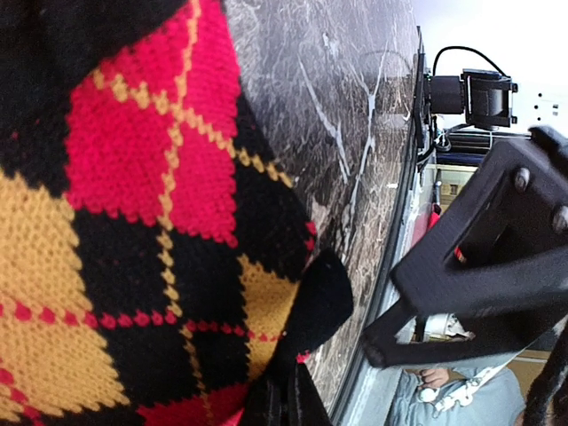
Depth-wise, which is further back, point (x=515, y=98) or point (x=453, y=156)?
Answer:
point (x=453, y=156)
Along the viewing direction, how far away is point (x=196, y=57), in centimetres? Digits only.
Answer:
4.9
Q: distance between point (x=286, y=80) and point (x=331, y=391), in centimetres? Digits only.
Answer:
18.2
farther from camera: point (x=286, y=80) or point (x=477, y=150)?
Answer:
point (x=477, y=150)
